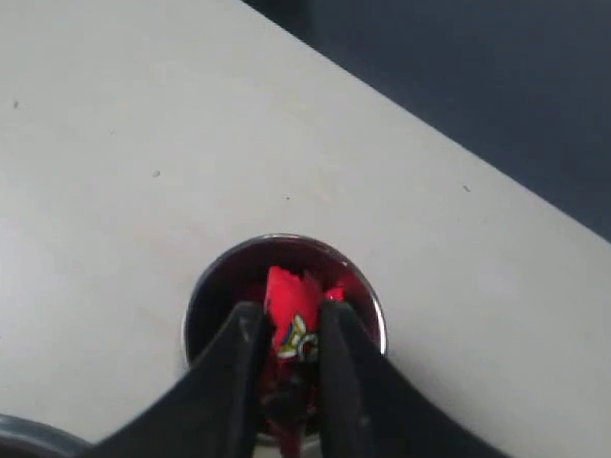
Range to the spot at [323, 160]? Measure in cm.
~28.8 cm

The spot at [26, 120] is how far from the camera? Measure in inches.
~10.7 in

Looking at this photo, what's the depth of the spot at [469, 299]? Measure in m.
~0.263 m

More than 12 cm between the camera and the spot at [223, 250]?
yes

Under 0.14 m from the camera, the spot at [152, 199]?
no

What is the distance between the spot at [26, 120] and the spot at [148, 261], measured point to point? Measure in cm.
~10.8 cm

